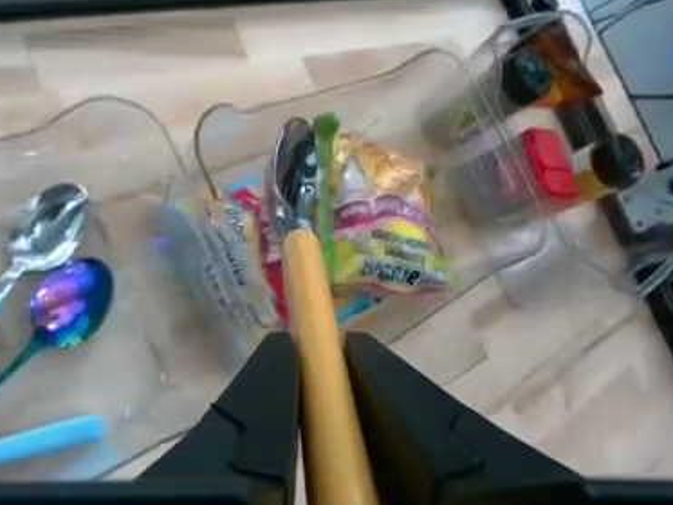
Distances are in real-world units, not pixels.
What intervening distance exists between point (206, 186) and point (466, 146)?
256 mm

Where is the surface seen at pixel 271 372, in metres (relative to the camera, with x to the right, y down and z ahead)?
(-0.010, 0.018, 0.086)

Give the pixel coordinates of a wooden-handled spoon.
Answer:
(307, 311)

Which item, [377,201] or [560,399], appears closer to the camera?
[377,201]

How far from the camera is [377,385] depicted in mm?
83

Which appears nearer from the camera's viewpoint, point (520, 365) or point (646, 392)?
point (520, 365)

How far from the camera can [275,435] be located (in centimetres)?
6.7

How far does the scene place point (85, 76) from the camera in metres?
0.389

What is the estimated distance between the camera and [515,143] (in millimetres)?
526

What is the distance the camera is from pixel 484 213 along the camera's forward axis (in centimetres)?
56.5

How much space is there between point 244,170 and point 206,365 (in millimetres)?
152

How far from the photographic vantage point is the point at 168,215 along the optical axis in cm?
38.6

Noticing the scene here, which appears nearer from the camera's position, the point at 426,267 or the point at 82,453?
the point at 82,453

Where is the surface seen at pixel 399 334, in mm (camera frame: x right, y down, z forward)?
(49, 67, 486)

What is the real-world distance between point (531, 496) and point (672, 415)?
73.7 centimetres

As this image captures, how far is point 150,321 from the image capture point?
36.7cm

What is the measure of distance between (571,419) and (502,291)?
0.448 feet

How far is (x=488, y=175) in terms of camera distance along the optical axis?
1.794ft
